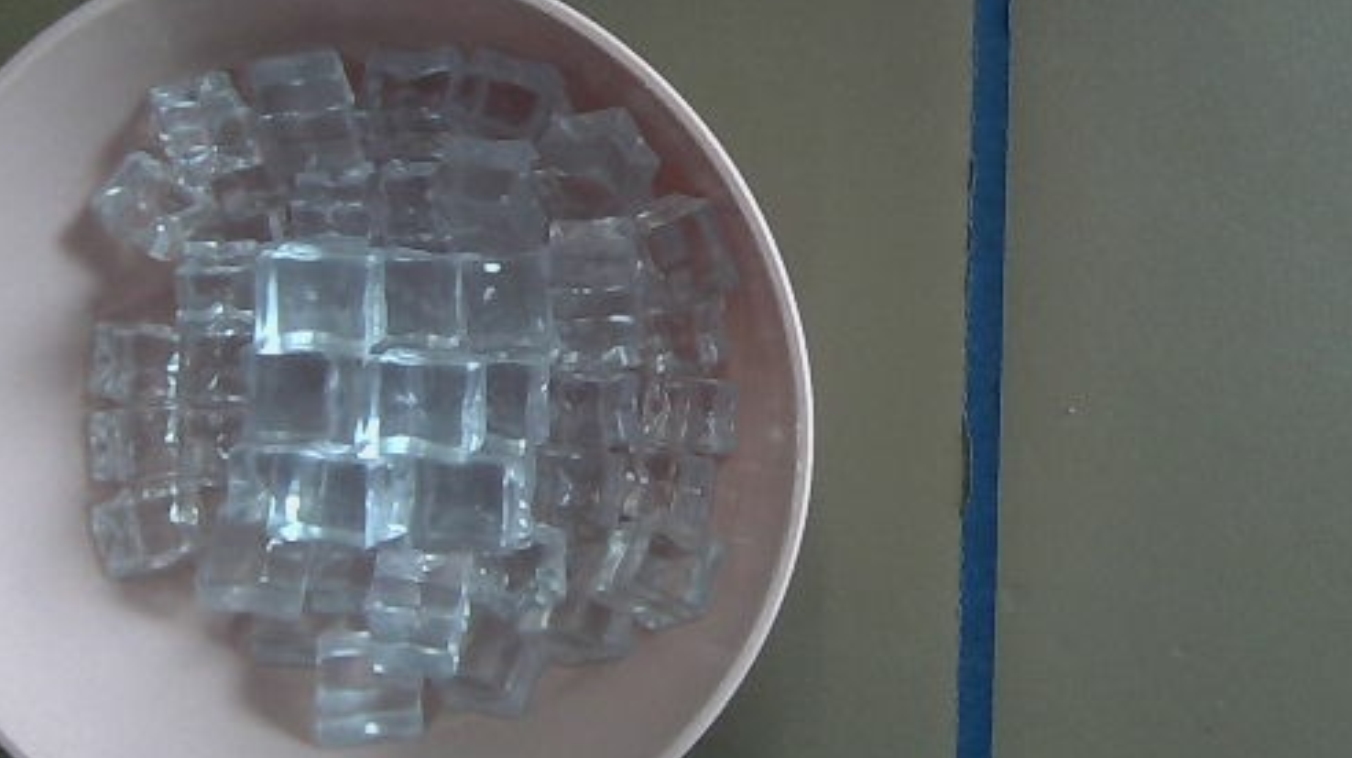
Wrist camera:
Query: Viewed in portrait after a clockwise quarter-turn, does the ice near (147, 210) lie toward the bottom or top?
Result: top
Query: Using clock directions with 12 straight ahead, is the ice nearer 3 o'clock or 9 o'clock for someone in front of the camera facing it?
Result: 3 o'clock
